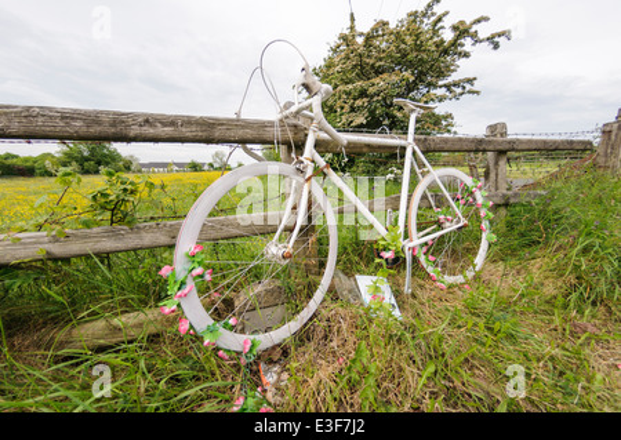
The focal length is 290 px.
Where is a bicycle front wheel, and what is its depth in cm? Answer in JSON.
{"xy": [257, 255], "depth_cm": 113.7}
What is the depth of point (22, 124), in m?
0.862
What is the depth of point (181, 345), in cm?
103.2
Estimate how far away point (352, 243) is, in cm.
158.9
